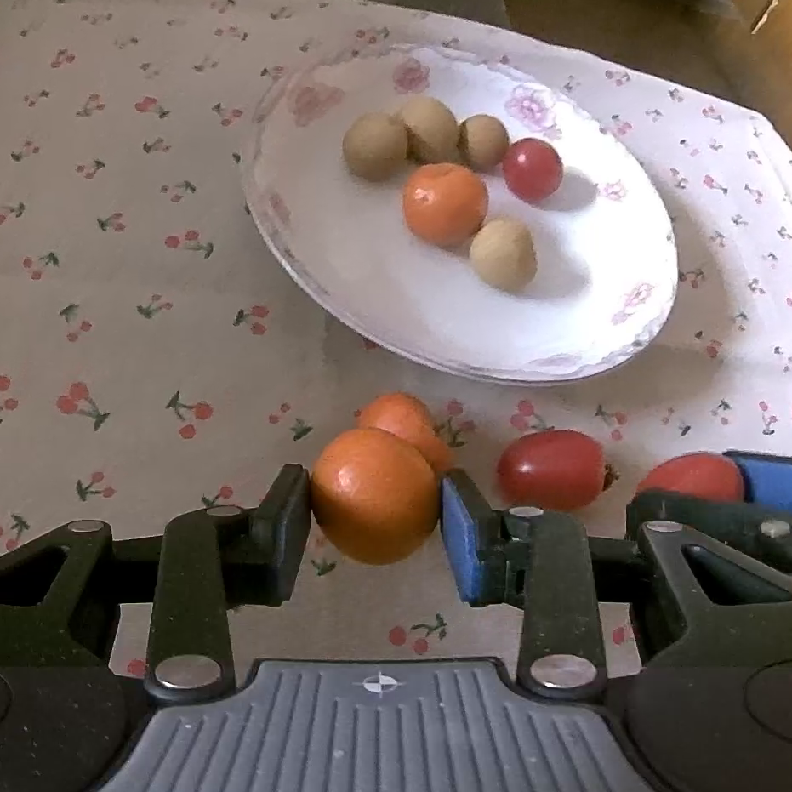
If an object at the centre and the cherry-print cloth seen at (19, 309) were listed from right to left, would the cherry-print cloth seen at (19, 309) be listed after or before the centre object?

After.

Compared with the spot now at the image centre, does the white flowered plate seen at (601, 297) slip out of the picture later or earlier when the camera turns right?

Later.

